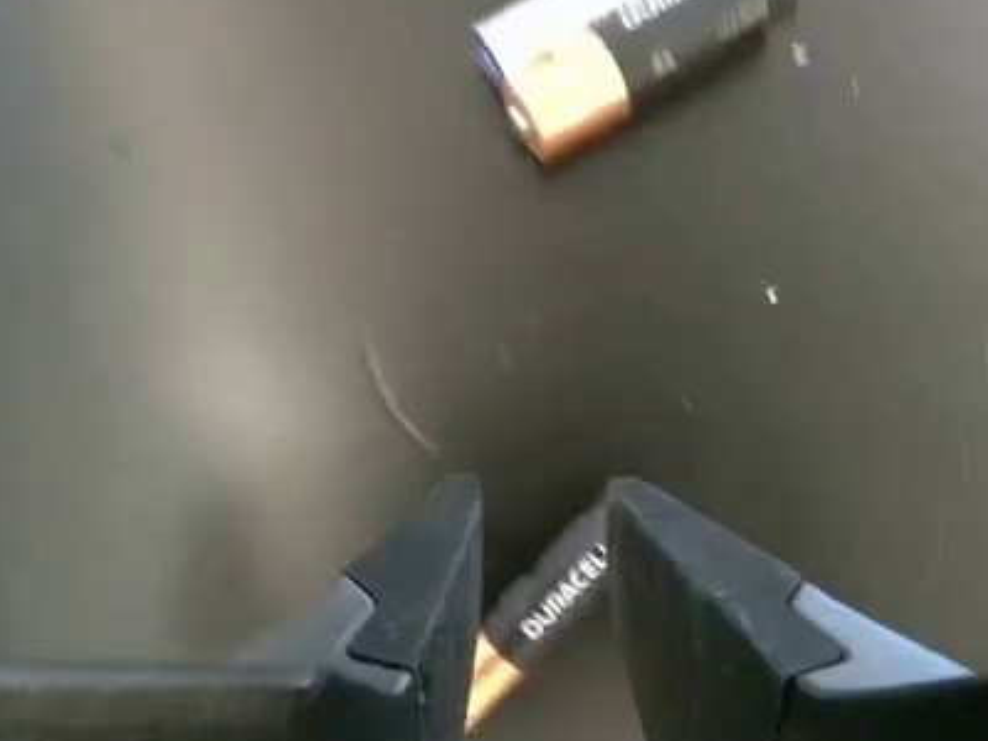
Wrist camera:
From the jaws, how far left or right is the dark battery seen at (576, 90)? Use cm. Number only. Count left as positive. -0.6
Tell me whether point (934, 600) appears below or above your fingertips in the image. below
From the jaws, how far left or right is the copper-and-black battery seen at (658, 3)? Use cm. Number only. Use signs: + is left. -1.8
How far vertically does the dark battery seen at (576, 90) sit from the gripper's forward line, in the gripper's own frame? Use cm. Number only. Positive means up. 5.5
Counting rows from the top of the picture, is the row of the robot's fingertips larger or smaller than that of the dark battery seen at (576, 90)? larger
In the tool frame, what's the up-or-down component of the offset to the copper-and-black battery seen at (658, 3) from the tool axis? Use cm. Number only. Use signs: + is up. 6.8
